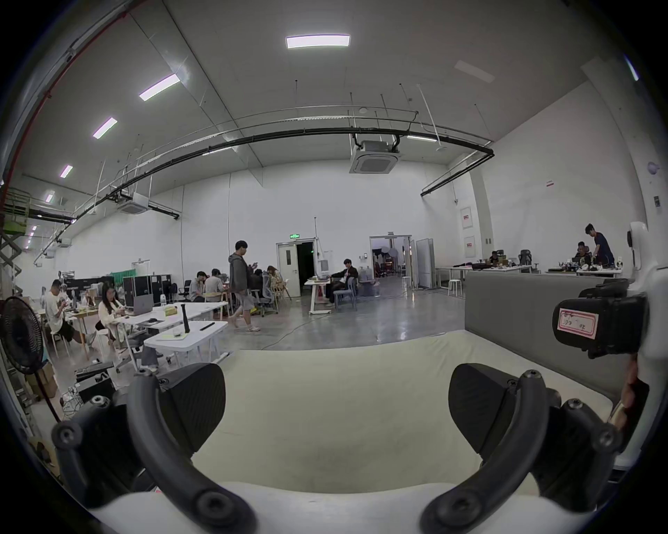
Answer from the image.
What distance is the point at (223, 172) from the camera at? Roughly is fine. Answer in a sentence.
The point at (223, 172) appears at a camera distance of 6.9 m.
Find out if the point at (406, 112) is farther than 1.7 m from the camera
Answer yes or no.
yes
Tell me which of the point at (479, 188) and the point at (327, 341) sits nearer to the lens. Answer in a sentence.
The point at (479, 188) and the point at (327, 341) differ in depth, and the closer of them is the point at (327, 341).
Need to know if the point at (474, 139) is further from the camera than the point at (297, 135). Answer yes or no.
yes
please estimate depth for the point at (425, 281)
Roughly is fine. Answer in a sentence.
In this image, the depth of the point at (425, 281) is roughly 6.8 m.
